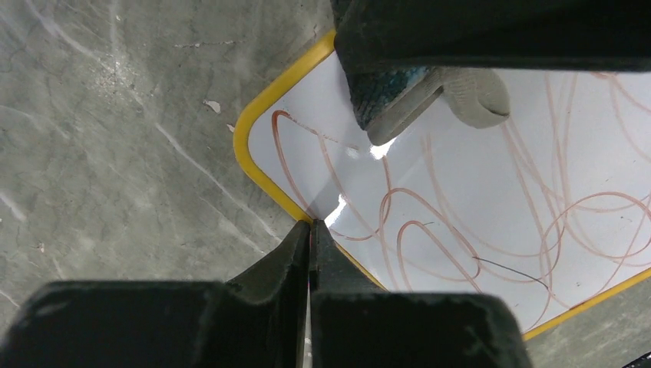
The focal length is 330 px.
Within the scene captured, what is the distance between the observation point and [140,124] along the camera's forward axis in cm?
12.9

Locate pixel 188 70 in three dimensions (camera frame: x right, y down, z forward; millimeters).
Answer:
(-50, -43, 121)

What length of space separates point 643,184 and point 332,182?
15.0cm

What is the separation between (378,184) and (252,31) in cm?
8.0

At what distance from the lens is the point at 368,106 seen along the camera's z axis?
113 millimetres

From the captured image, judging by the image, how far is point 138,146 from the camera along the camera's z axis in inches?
5.24

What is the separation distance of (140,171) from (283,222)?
0.065 m

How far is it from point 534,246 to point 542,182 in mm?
39

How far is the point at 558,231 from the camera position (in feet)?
0.549

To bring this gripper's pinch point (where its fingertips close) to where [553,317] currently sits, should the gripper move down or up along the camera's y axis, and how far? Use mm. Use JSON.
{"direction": "down", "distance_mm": 64}

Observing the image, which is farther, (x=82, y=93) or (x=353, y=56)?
(x=82, y=93)

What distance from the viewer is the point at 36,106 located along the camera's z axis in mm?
123

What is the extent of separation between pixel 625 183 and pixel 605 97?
0.162 ft

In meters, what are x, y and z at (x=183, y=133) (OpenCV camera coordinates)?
(-0.057, -0.021, 0.132)

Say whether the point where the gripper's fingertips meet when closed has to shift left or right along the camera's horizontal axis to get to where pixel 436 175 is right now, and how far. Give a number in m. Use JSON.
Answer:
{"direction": "right", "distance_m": 0.056}

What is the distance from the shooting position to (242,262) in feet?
0.542

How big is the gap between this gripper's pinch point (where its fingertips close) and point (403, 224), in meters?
0.045

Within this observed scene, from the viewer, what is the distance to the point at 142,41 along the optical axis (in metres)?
0.116

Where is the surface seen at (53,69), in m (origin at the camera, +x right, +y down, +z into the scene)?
(-0.097, -0.042, 0.117)

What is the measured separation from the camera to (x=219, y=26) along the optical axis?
115 mm

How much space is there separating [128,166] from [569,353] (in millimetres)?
290

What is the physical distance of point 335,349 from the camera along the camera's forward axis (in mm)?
30

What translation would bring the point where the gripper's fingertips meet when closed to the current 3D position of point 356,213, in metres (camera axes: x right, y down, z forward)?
(0.021, -0.005, 0.006)

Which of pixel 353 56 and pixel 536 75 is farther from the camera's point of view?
pixel 536 75

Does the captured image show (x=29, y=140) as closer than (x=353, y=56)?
No
